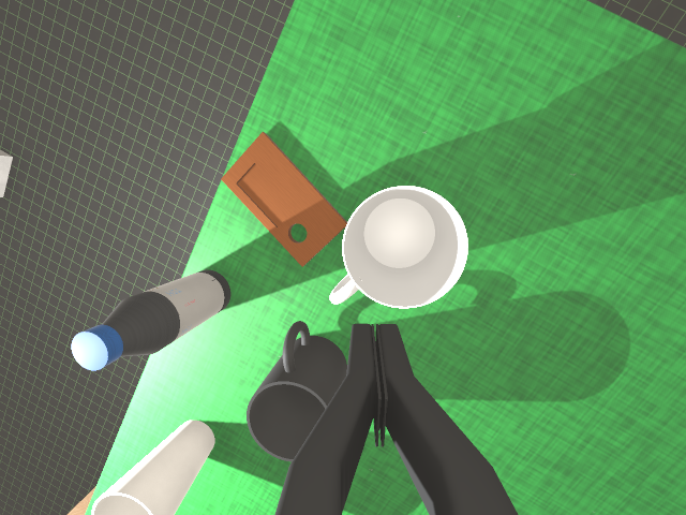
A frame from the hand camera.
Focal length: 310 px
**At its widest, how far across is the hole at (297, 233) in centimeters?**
2

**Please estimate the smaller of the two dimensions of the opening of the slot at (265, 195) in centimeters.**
3

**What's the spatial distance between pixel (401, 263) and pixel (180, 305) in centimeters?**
22

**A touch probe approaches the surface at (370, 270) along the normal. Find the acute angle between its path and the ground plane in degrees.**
4

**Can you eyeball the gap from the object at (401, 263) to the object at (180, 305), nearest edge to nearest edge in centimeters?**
13

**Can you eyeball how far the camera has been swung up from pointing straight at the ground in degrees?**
13

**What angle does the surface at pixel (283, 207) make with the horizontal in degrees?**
0

